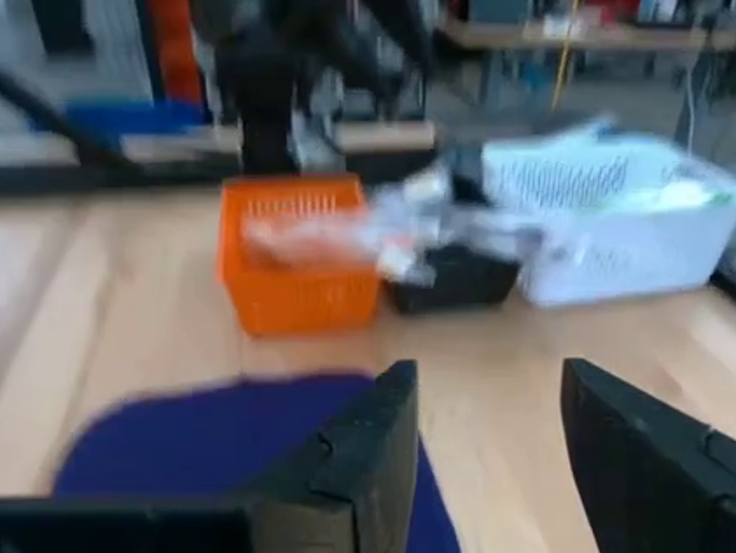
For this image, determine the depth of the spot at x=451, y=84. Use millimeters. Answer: Close to 3611 millimeters.
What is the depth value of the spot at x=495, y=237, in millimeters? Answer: Roughly 385 millimeters.
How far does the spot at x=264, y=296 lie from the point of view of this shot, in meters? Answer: The depth is 0.381 meters.
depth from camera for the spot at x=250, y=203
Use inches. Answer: About 19.5 inches.
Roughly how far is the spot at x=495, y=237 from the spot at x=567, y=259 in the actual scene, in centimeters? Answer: Roughly 6.4 centimeters.
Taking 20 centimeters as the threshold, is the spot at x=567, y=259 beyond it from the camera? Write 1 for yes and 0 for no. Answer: 1
